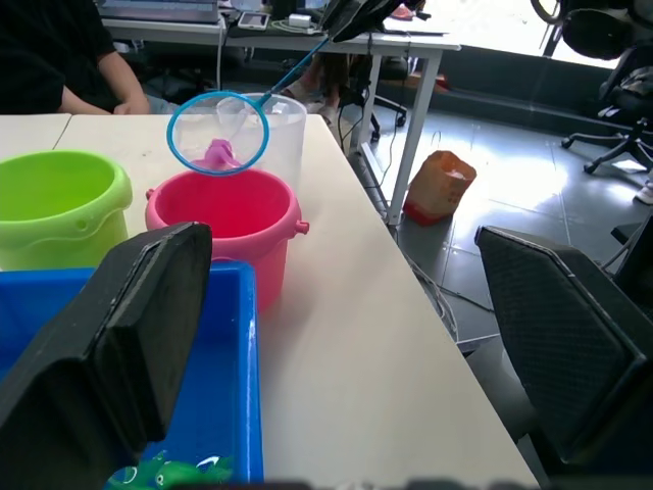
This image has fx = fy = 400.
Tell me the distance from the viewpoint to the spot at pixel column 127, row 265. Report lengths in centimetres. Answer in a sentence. The spot at pixel column 127, row 265 lies at roughly 6.6 cm from the camera.
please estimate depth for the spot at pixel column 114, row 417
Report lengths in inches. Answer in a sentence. The estimated depth of the spot at pixel column 114, row 417 from the camera is 2.3 in.
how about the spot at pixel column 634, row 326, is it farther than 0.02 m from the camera Yes
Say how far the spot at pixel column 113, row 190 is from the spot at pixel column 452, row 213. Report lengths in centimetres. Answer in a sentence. The Euclidean distance from the spot at pixel column 113, row 190 to the spot at pixel column 452, row 213 measures 147.3 cm.
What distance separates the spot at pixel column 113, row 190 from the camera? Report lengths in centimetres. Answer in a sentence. The depth of the spot at pixel column 113, row 190 is 28.3 cm.
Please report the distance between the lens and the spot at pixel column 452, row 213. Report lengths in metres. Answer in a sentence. The distance between the lens and the spot at pixel column 452, row 213 is 1.597 m.
